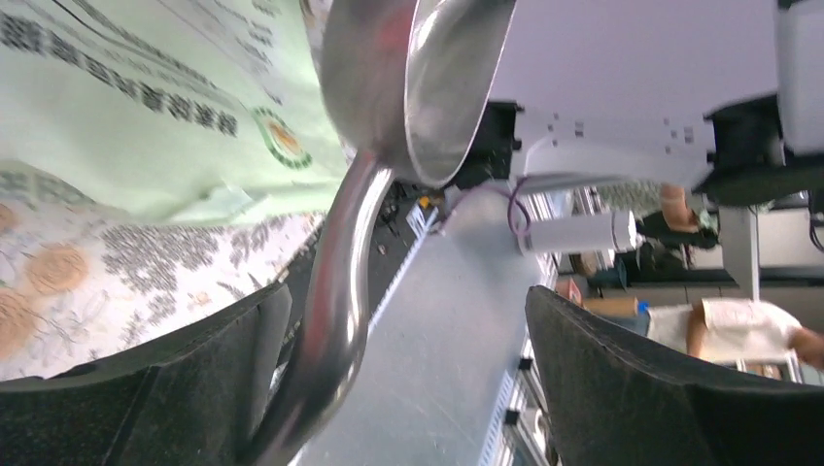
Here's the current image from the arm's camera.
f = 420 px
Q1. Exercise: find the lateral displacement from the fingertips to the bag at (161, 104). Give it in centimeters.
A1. 12.0 centimeters left

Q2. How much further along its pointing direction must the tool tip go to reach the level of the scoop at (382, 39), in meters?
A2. 0.030 meters

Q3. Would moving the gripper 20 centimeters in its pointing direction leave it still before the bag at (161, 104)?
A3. nope

